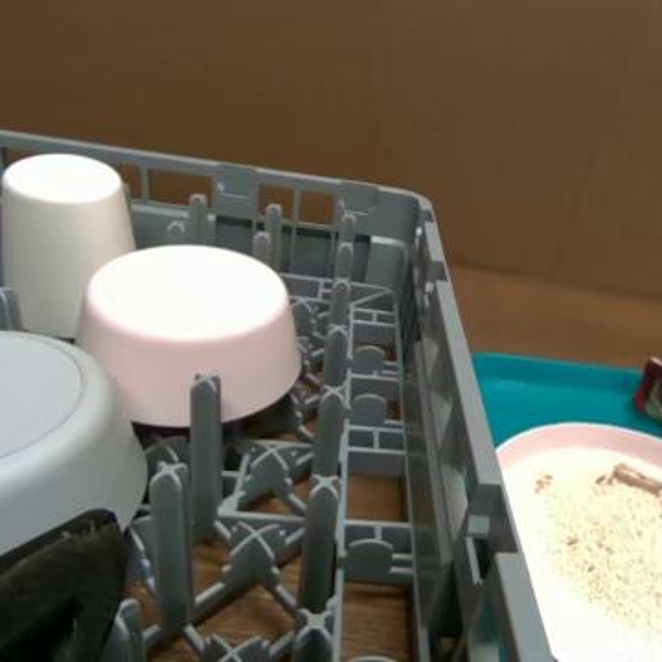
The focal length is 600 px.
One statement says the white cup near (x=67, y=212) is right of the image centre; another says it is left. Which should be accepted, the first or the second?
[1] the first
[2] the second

[2]

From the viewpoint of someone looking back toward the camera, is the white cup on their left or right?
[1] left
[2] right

[2]

